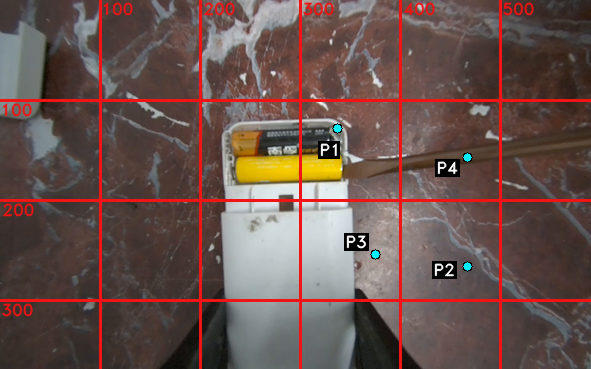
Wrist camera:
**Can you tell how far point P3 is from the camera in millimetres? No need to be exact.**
roughly 98 mm

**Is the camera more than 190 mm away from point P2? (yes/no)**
no

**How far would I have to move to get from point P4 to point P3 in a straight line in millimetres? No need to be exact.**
roughly 60 mm

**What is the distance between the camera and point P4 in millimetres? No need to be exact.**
roughly 97 mm

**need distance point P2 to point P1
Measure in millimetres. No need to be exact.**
roughly 87 mm

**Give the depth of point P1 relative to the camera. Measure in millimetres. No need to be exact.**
roughly 89 mm

